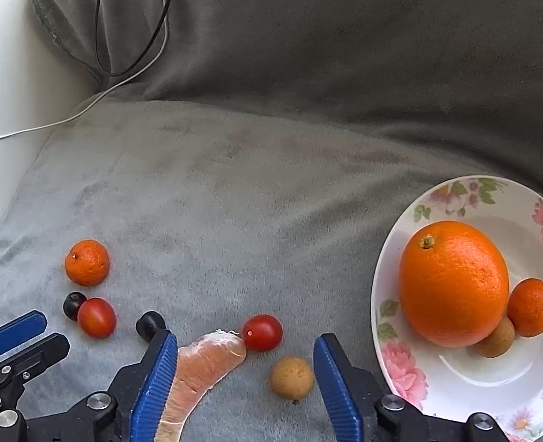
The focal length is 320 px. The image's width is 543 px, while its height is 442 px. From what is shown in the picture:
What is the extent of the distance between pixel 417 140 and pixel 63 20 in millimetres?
412

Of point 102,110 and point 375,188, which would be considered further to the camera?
point 102,110

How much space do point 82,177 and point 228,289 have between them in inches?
8.60

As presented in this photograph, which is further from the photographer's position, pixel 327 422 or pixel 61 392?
pixel 61 392

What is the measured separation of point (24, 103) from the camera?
0.311 m

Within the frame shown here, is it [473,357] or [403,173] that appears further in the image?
[403,173]

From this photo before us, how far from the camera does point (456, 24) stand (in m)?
0.161

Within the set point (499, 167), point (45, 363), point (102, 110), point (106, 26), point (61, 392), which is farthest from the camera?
point (102, 110)

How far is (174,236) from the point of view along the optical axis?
25.3 centimetres

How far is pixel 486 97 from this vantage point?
0.638ft

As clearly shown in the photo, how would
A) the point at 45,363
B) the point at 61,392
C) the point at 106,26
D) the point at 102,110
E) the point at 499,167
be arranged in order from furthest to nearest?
the point at 102,110
the point at 106,26
the point at 499,167
the point at 61,392
the point at 45,363

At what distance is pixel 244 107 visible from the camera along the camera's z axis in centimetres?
31.8

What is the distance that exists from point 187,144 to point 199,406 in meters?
0.224

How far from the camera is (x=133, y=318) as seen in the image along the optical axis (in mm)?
228

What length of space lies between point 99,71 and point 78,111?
65mm

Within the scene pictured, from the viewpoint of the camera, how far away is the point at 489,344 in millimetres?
154

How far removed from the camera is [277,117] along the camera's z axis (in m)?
0.301

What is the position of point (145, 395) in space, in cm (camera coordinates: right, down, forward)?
(-3.4, 4.8, 7.4)

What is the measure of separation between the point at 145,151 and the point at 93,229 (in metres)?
0.092

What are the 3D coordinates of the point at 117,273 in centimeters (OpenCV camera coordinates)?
(-13.1, 4.2, 25.0)

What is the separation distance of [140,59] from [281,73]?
0.584 feet

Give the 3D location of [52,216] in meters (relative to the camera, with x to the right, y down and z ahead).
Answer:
(-0.238, -0.012, 0.296)

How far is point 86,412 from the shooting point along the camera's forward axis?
0.198 ft
